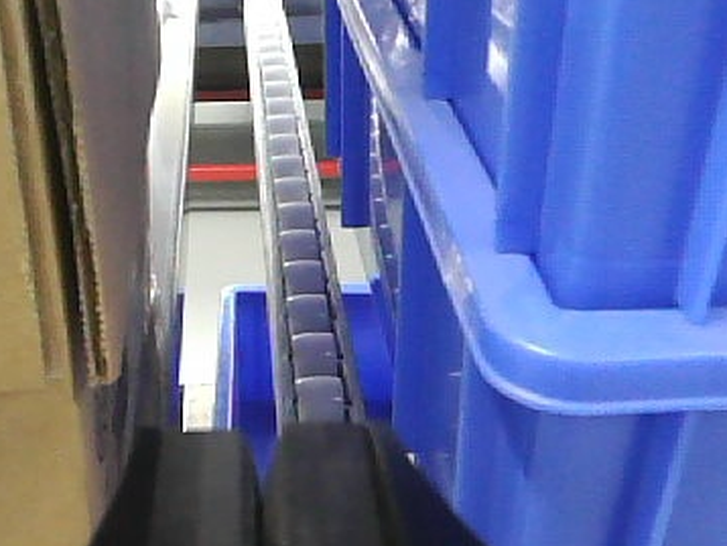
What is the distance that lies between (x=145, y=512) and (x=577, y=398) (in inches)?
5.64

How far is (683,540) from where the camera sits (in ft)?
0.89

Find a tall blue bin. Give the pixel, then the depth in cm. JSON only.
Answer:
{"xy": [656, 173], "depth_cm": 22.0}

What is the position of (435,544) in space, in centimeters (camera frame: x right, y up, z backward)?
(0.6, -2.3, -9.0)

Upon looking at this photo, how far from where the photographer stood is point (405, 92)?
0.35 meters

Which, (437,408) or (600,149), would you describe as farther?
(437,408)

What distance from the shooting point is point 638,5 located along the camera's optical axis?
0.662 feet

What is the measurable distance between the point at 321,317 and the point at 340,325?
39 millimetres

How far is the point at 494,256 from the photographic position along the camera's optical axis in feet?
0.82

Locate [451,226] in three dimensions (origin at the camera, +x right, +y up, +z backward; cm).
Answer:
(2.3, 1.2, -26.4)

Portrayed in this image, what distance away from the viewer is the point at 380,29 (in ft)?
1.40

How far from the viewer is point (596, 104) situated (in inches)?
8.37

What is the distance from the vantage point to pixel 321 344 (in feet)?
1.68

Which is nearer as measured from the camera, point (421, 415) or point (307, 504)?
point (307, 504)

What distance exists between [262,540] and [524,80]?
0.537 feet

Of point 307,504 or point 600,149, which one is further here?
point 600,149

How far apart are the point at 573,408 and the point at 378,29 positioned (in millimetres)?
247

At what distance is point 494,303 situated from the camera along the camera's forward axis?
9.22 inches
